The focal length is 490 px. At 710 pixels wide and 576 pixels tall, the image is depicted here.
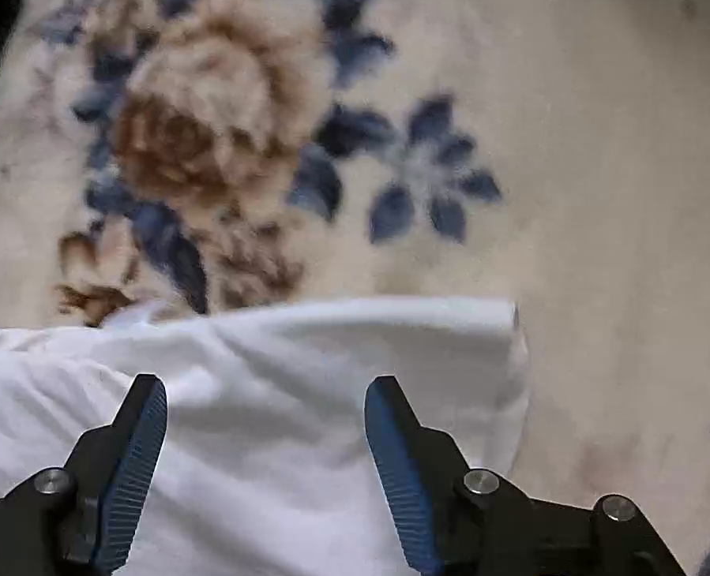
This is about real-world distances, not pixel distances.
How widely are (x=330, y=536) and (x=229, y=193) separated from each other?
0.138m

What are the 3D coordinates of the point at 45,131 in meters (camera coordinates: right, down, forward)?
(-0.155, -0.080, 0.201)

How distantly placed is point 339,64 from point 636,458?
21.1cm

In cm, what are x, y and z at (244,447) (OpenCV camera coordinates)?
(-3.8, 5.8, 16.6)

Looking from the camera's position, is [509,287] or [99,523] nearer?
[99,523]

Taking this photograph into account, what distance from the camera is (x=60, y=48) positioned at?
0.201m

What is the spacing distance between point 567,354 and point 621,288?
3.6 cm

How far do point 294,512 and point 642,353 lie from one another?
0.152 meters

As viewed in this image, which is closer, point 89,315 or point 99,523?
point 99,523

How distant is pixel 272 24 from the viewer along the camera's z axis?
0.626ft

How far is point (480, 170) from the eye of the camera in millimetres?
183

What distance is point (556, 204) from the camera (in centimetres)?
18.2

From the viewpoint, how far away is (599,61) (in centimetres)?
18.2

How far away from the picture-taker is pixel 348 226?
0.182m

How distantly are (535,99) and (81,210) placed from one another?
208 mm

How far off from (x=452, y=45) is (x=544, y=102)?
1.80 inches

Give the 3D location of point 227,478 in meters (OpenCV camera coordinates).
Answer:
(-0.044, 0.071, 0.165)

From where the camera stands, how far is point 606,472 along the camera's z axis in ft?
0.581

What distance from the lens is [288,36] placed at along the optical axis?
0.623ft

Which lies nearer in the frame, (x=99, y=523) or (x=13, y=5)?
(x=99, y=523)

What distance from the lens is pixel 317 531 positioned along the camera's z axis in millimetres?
161
